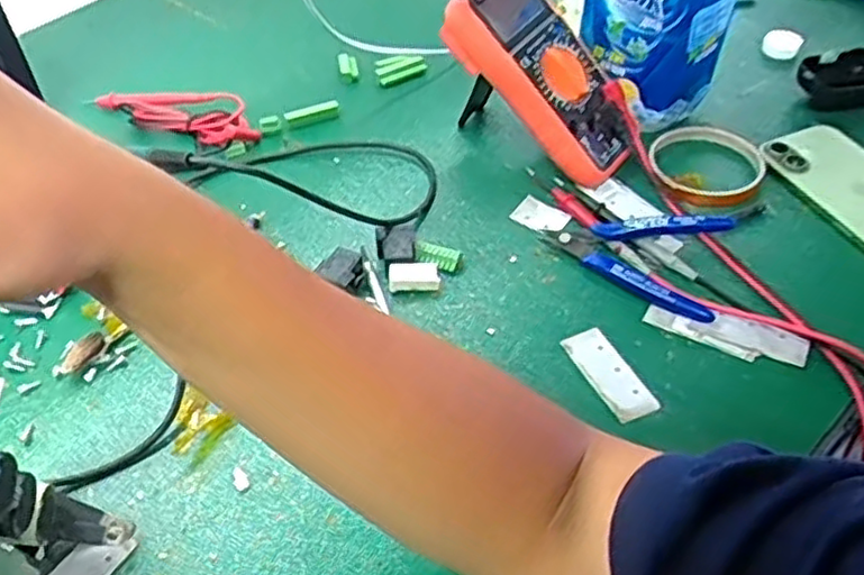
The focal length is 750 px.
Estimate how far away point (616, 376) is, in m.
0.465
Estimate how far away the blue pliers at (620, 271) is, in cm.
50.9
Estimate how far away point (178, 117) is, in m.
0.648
